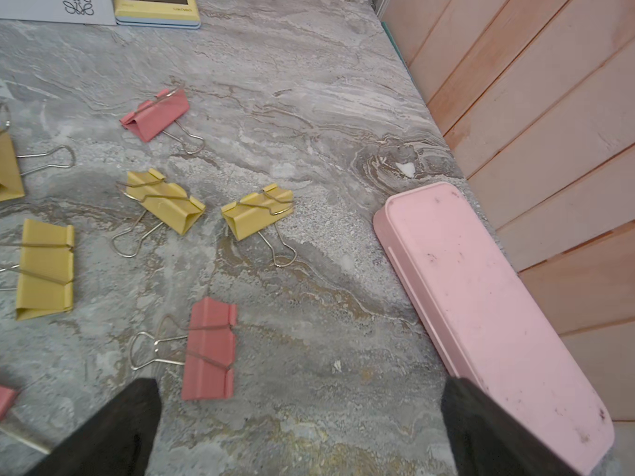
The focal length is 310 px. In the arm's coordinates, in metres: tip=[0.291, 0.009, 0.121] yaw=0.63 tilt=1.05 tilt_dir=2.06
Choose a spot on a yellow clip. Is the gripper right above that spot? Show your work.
Yellow clip: at (261, 209)
Where the gripper would land: (260, 413)
Gap right in the image ≈ -0.012 m
Gap up in the image ≈ 0.120 m
Image right, in the arm's axes = (cos(yaw), sin(yaw)) = (cos(0.63), sin(0.63)) = (0.808, 0.589)
Image up, in the arm's axes = (-sin(yaw), cos(yaw)) = (-0.589, 0.808)
Move = gap right × image right + gap up × image up = -0.012 × (0.808, 0.589) + 0.120 × (-0.589, 0.808) = (-0.080, 0.090) m
Target = tip + move = (0.291, 0.009) + (-0.080, 0.090) = (0.211, 0.099) m
Distance to move = √((-0.080)² + 0.090²) = 0.120 m
Lined up (within 0.02 m)? 0.120 ≥ 0.02, so no
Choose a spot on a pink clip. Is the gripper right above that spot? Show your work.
Pink clip: at (155, 113)
Where the gripper would land: (260, 413)
Gap right in the image ≈ -0.103 m
Gap up in the image ≈ 0.189 m
Image right, in the arm's axes = (cos(yaw), sin(yaw)) = (cos(0.63), sin(0.63)) = (0.808, 0.589)
Image up, in the arm's axes = (-sin(yaw), cos(yaw)) = (-0.589, 0.808)
Move = gap right × image right + gap up × image up = -0.103 × (0.808, 0.589) + 0.189 × (-0.589, 0.808) = (-0.195, 0.092) m
Target = tip + move = (0.291, 0.009) + (-0.195, 0.092) = (0.096, 0.101) m
Distance to move = √((-0.195)² + 0.092²) = 0.216 m
Lined up (within 0.02 m)? 0.216 ≥ 0.02, so no
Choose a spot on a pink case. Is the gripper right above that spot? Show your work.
Pink case: at (496, 341)
Where the gripper would land: (260, 413)
Gap right in the image ≈ 0.164 m
Gap up in the image ≈ 0.043 m
Image right, in the arm's axes = (cos(yaw), sin(yaw)) = (cos(0.63), sin(0.63)) = (0.808, 0.589)
Image up, in the arm's axes = (-sin(yaw), cos(yaw)) = (-0.589, 0.808)
Move = gap right × image right + gap up × image up = 0.164 × (0.808, 0.589) + 0.043 × (-0.589, 0.808) = (0.107, 0.131) m
Target = tip + move = (0.291, 0.009) + (0.107, 0.131) = (0.398, 0.140) m
Distance to move = √(0.107² + 0.131²) = 0.169 m
Lined up (within 0.02 m)? 0.169 ≥ 0.02, so no
